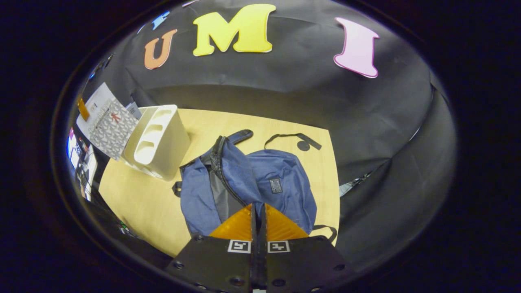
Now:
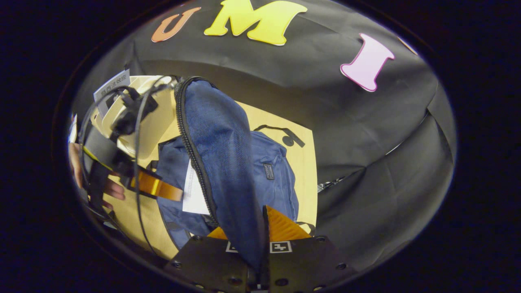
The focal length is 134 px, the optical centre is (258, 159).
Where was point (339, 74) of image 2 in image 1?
[335, 67]
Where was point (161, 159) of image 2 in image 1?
[184, 180]
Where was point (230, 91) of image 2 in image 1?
[238, 107]
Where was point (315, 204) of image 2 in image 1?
[337, 206]
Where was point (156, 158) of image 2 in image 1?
[179, 179]
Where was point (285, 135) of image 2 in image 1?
[299, 140]
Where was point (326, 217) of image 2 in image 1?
[358, 216]
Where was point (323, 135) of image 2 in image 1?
[341, 133]
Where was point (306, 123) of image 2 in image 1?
[320, 124]
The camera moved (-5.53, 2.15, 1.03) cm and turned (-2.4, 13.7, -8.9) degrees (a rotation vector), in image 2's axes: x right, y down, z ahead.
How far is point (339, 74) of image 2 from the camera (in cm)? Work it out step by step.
In image 1: (335, 67)
Lens distortion: too large to triangulate
Depth ≈ 32.6 cm
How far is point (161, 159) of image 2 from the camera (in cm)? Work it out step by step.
In image 1: (184, 180)
Lens distortion: too large to triangulate
Depth ≈ 30.2 cm
